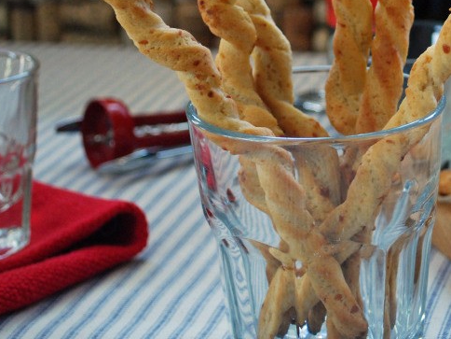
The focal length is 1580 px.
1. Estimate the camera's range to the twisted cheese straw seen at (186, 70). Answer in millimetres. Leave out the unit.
515
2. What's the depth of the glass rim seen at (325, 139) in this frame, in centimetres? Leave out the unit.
51.0
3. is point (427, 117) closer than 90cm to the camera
Yep.
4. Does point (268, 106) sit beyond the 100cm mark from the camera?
Nope.
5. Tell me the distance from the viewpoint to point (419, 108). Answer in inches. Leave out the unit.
20.7
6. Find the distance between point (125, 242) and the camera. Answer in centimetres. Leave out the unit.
68.1
